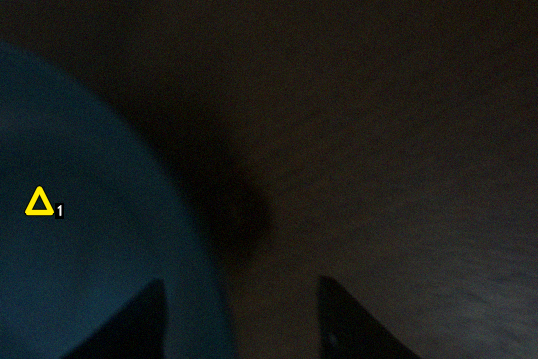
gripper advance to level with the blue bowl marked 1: 2.3 inches
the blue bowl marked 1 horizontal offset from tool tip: 3.5 inches left
